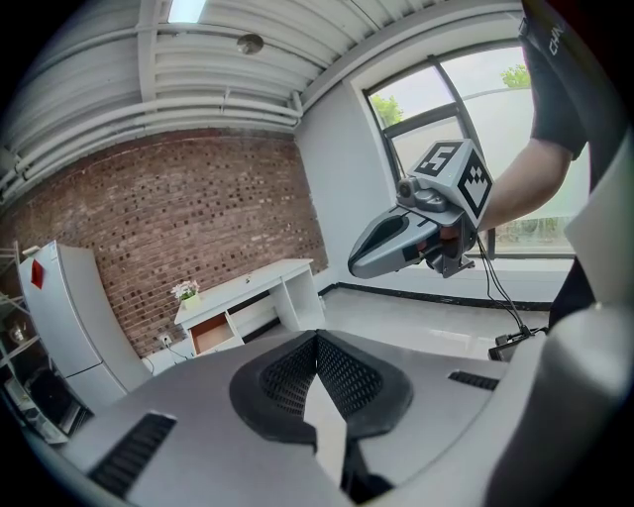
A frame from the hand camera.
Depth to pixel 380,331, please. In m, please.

1.279 metres

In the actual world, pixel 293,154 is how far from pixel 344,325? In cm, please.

244.3 centimetres

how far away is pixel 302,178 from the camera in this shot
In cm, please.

215.1 centimetres

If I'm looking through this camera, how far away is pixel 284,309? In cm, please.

151.3 centimetres

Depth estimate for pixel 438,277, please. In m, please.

1.352 metres

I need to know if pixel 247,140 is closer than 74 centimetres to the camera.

no

